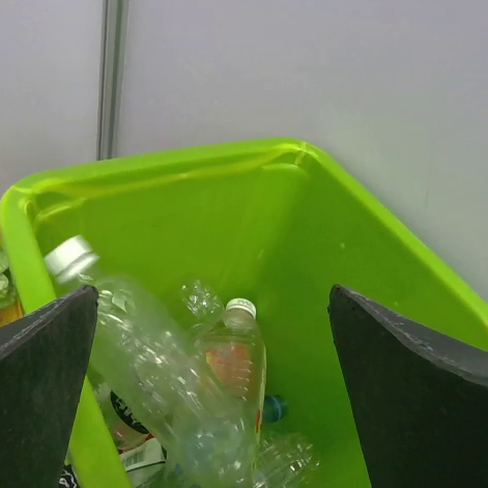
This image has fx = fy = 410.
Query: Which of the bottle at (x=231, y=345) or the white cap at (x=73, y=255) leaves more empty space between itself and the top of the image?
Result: the bottle
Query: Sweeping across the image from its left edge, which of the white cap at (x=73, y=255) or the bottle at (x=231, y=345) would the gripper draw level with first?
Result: the white cap
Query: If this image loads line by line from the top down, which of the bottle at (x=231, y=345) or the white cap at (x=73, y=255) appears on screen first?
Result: the white cap
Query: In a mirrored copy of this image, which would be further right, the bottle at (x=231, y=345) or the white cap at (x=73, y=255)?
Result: the white cap
